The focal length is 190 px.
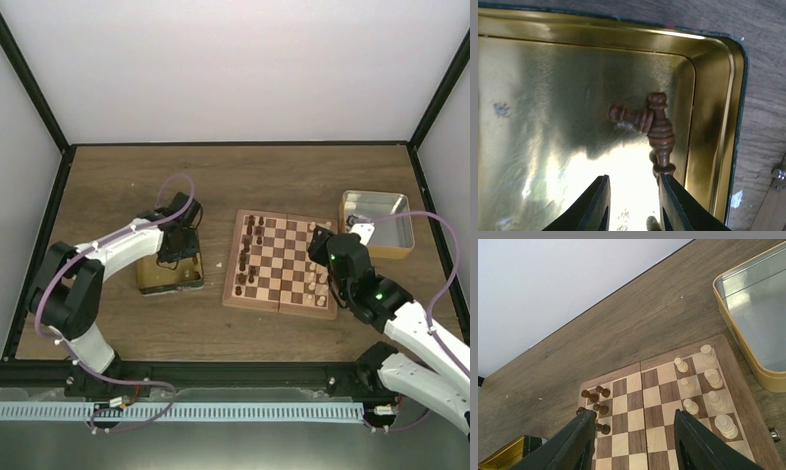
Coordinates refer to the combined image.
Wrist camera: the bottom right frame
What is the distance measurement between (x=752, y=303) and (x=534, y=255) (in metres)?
0.51

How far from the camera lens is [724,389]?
24.0 cm

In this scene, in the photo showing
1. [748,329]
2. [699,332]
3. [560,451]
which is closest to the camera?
[560,451]

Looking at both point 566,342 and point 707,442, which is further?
point 566,342

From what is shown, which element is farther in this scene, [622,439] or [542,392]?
[542,392]

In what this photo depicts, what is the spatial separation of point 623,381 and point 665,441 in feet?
0.41

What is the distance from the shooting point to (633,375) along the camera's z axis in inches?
12.94

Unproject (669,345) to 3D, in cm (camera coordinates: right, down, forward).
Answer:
(7.2, -1.7, 35.2)

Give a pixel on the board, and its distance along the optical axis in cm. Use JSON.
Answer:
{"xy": [651, 395], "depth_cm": 29.1}

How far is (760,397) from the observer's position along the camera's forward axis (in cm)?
23.7

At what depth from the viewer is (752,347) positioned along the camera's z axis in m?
0.27

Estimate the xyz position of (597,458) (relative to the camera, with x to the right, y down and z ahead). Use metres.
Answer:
(-0.052, 0.160, 0.286)

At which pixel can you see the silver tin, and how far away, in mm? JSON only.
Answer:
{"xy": [761, 320], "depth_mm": 282}

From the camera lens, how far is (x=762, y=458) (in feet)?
0.62

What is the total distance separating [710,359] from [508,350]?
2.376 ft

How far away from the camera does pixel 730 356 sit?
25.7 cm

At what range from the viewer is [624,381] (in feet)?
1.09

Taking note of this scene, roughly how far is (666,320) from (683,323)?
0.04 metres

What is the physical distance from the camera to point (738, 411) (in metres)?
0.22
